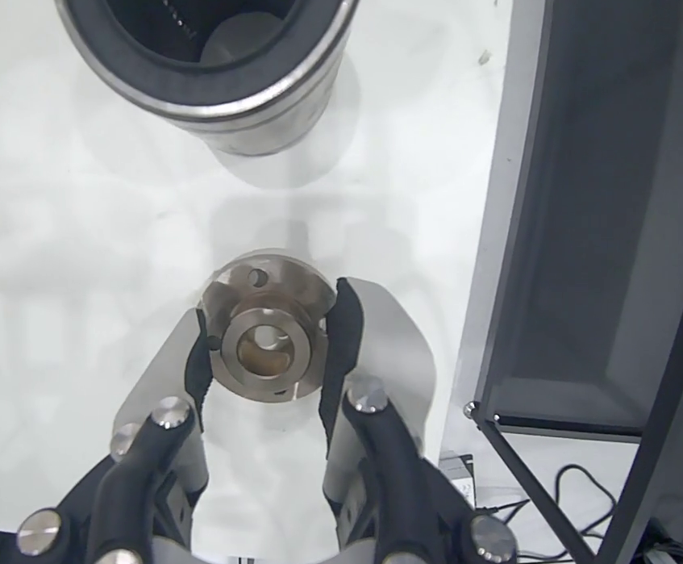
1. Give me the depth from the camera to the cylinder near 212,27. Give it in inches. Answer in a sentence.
The cylinder near 212,27 lies at roughly 4.7 inches from the camera.
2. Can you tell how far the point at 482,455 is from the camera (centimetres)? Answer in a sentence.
The camera is separated from the point at 482,455 by 86.5 centimetres.
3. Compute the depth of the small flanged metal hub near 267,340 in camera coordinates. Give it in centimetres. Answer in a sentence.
Relative to the camera, the small flanged metal hub near 267,340 sits at a depth of 11.6 centimetres.
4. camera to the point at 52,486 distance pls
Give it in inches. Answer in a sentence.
Seen from the camera, the point at 52,486 lies at a depth of 6.0 inches.
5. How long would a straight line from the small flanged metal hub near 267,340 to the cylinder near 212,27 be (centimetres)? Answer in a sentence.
Between the small flanged metal hub near 267,340 and the cylinder near 212,27, the distance is 9.9 centimetres.
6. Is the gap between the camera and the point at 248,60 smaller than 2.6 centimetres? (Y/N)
N.
